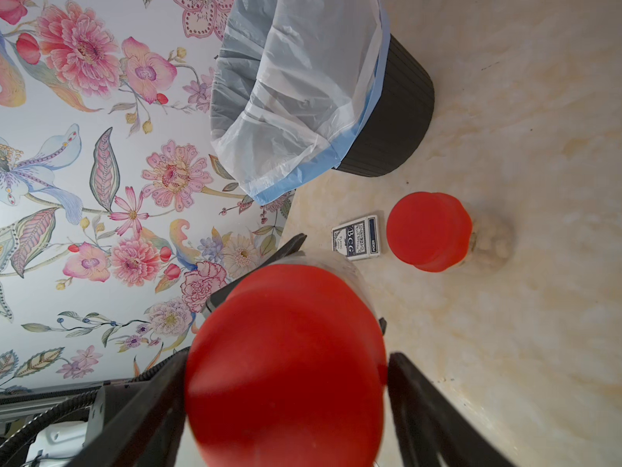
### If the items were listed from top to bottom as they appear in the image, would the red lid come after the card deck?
Yes

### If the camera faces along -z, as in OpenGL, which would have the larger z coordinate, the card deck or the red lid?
The red lid

